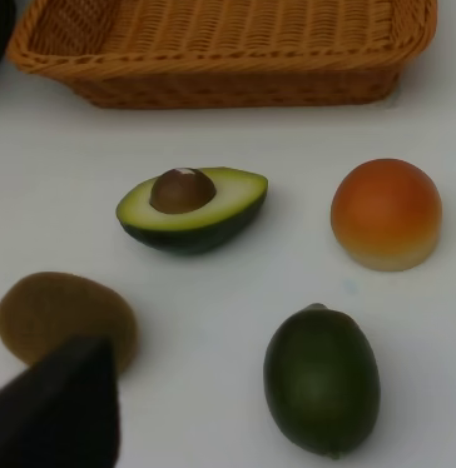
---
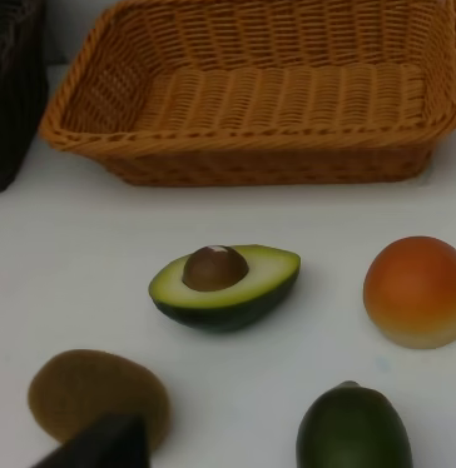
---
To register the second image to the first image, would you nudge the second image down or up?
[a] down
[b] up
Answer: b
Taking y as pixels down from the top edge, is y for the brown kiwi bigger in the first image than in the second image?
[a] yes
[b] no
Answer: b
